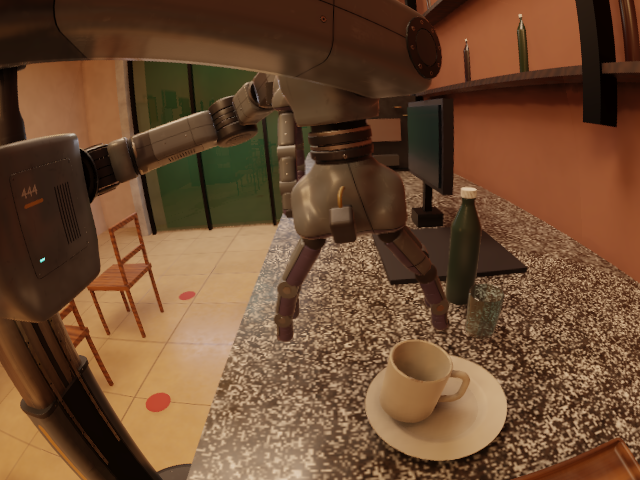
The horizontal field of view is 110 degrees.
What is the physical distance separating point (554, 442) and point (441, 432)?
176 millimetres

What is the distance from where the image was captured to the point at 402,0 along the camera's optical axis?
112.93 inches

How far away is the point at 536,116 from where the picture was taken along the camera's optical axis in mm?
1181

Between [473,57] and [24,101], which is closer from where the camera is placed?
[473,57]

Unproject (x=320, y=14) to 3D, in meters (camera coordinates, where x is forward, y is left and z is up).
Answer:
(0.144, 0.000, 0.116)

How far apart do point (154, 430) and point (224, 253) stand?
2701mm

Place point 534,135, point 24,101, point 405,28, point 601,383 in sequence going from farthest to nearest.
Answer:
point 24,101 > point 534,135 > point 601,383 > point 405,28

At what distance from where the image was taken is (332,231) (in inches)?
9.55

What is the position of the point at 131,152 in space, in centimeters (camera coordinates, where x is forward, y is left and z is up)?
(65.3, 42.6, 19.8)

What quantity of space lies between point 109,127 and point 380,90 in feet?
20.860

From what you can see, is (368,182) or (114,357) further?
(114,357)

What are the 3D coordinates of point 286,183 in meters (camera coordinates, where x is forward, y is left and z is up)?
(0.378, 0.038, 0.065)

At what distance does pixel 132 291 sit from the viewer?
3.230 metres

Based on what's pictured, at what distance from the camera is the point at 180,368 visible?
211.3 centimetres

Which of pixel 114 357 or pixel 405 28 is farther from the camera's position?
pixel 114 357

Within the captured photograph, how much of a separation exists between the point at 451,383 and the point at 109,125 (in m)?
6.392

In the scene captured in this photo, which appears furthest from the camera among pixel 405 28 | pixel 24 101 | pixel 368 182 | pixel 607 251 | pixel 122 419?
pixel 24 101

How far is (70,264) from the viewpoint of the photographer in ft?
1.611

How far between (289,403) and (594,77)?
1.104 m

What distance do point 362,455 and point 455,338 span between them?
0.313 metres

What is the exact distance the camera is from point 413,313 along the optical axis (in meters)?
0.692

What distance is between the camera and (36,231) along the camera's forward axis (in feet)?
1.337

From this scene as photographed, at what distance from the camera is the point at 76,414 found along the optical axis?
61.2 centimetres
